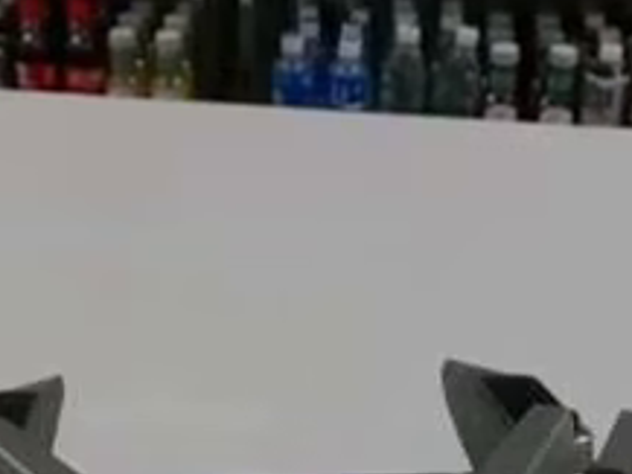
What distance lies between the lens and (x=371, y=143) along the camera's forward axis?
616mm

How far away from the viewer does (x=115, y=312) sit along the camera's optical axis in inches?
18.02

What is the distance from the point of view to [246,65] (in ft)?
4.379

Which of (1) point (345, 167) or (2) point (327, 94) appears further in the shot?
(2) point (327, 94)

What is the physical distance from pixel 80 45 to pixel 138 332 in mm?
1033

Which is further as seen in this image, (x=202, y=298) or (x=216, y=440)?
(x=202, y=298)

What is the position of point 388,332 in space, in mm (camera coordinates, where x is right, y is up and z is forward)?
(32, -44, 456)

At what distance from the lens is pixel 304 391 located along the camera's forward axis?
0.419m

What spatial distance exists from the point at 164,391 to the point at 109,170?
0.201 meters

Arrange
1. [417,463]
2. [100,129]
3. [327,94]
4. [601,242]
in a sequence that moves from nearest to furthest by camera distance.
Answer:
1. [417,463]
2. [601,242]
3. [100,129]
4. [327,94]

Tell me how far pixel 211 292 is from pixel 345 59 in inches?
37.27

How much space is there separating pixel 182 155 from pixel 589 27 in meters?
1.017

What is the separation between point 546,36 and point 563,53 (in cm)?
6.3

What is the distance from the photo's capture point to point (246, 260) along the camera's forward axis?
502 millimetres

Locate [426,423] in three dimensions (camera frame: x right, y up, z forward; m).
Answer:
(0.044, -0.076, 0.408)

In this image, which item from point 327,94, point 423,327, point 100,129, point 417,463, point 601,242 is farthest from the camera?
point 327,94

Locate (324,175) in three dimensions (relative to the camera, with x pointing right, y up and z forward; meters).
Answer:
(0.004, 0.037, 0.581)

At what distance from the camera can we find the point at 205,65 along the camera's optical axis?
1308 millimetres

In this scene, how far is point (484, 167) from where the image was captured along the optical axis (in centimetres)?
59.6

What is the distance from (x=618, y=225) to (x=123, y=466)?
12.19 inches

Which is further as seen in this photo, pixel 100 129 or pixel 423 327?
pixel 100 129

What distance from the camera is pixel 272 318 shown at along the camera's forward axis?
0.462 m

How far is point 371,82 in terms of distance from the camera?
140.6 cm
